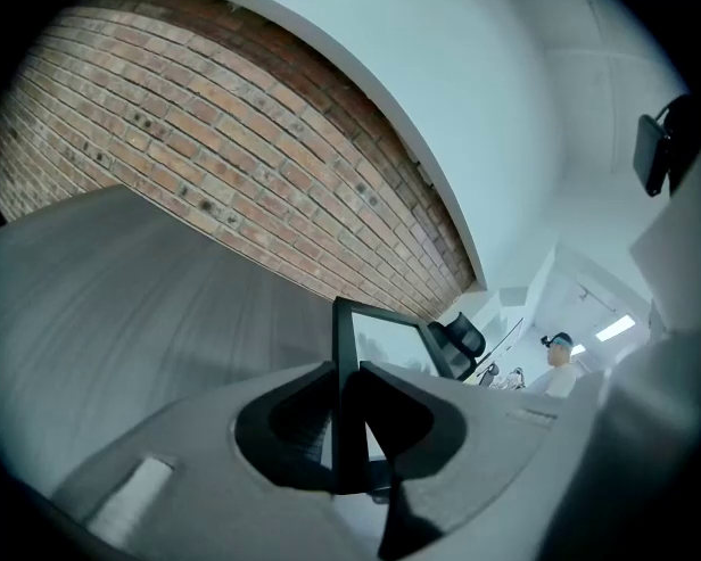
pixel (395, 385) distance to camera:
3.0 inches
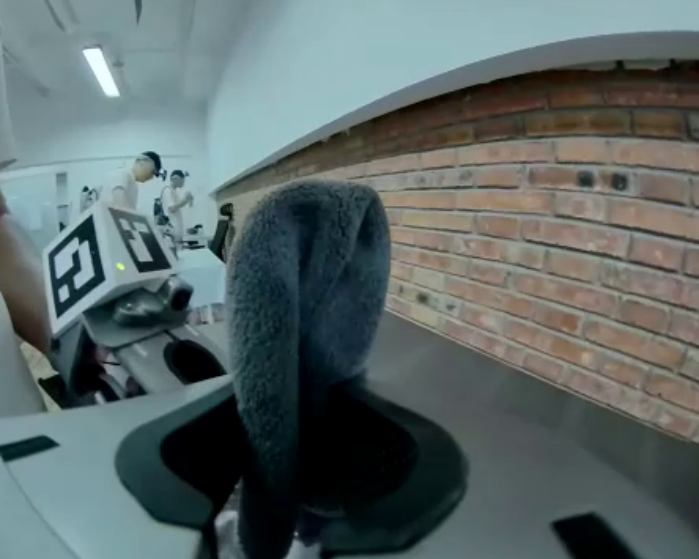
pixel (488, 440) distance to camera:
14.4 inches
